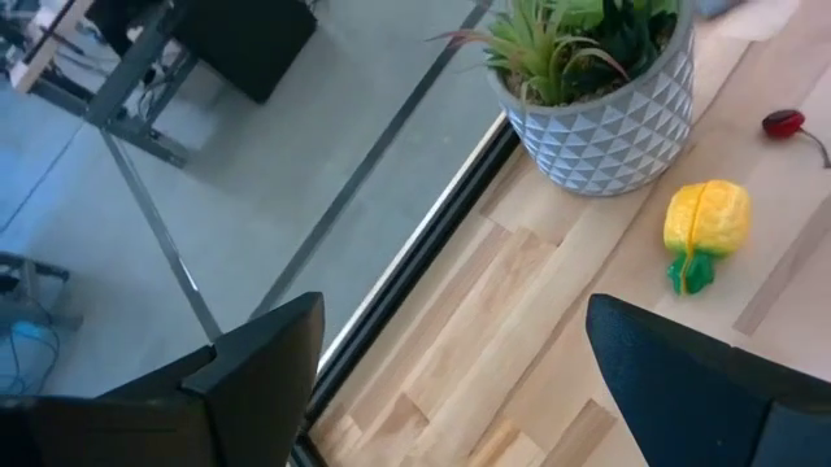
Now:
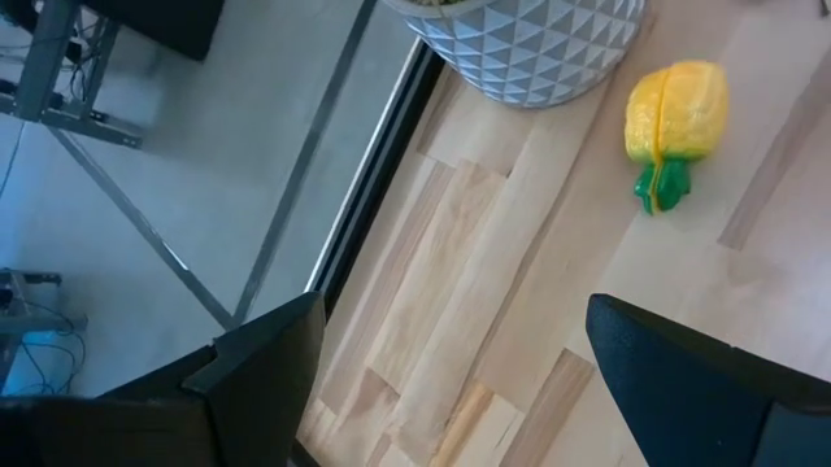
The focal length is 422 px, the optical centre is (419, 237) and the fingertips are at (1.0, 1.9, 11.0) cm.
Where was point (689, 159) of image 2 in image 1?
[715, 255]
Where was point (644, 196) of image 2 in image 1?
[675, 278]
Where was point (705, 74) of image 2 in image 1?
[734, 192]
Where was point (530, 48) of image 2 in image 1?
[600, 148]
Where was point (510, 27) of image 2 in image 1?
[591, 131]
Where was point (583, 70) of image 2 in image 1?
[635, 173]
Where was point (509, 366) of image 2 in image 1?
[538, 408]
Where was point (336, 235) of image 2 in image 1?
[398, 268]
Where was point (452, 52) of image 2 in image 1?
[539, 140]
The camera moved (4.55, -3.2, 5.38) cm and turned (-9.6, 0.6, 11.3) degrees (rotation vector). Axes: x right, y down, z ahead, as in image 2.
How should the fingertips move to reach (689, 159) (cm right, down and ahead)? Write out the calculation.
In image 1: (715, 255)
Lens distortion: small
With the camera's turn undone = (715, 255) rotated by (9.6, -0.6, -11.3) degrees = (705, 126)
Shift in y = 126 - 159 = -33 px
Pixels from centre = 126 - 237 = -111 px
Depth = (focal length * move down - pixels from centre * move ahead) / shift = (422 * (-3.2) - (-111) * 5.38) / (-33) = (-1350.4 - (-597.18)) / (-33) = -753.22 / (-33) = 22.8 cm
Right of the camera ~ 14.8 cm
Down from the camera ~ -4.2 cm
From the fingertips = (right, down, depth) - fingertips = (14.8, -4.2, 22.8) - (1.0, 1.9, 11.0) = (13.8, -6.1, 11.8) cm
Would closing now pinch that exact spot? no
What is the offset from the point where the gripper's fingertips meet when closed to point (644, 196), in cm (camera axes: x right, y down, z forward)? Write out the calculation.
In image 1: (675, 278)
Lens distortion: small
With the camera's turn undone = (675, 278) rotated by (9.6, -0.6, -11.3) degrees = (667, 157)
Shift in y = 157 - 196 = -39 px
Pixels from centre = 157 - 237 = -80 px
Depth = (focal length * move down - pixels from centre * move ahead) / shift = (422 * (-3.2) - (-80) * 5.38) / (-39) = (-1350.4 - (-430.4)) / (-39) = -920 / (-39) = 23.6 cm
Right of the camera = (x - centre x) * depth / focal length = (644 - 419) * 23.6 / 422 = 12.6 cm
Down from the camera = (y - centre y) * depth / focal length = (196 - 237) * 23.6 / 422 = -2.3 cm
From the fingertips = (right, down, depth) - fingertips = (12.6, -2.3, 23.6) - (1.0, 1.9, 11.0) = (11.6, -4.2, 12.6) cm
Would closing now pinch that exact spot? no
